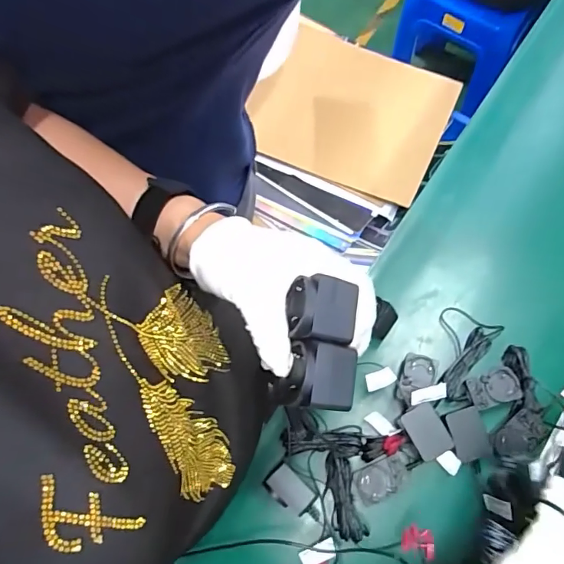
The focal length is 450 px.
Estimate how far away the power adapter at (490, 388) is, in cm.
53.8
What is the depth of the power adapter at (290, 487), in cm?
51.7
